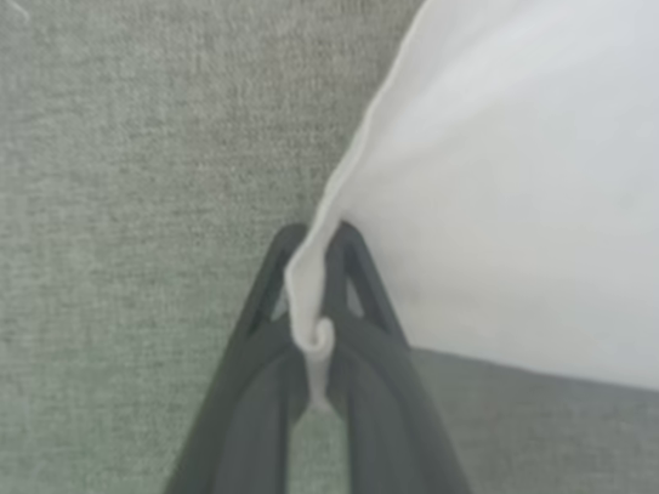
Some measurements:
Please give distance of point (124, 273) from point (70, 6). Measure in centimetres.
5.8 cm
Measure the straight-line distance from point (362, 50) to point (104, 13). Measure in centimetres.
5.5 cm
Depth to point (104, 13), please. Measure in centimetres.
12.3 cm
